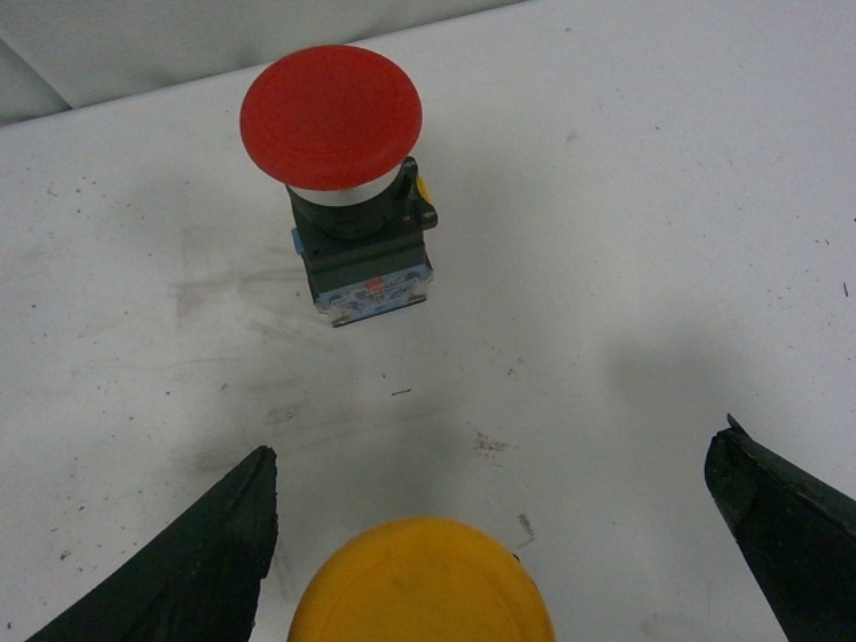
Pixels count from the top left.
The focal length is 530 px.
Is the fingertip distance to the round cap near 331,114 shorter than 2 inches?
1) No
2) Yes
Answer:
1
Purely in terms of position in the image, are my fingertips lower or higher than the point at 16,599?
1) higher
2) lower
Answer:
1
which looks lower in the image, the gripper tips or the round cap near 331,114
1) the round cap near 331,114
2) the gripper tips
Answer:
2
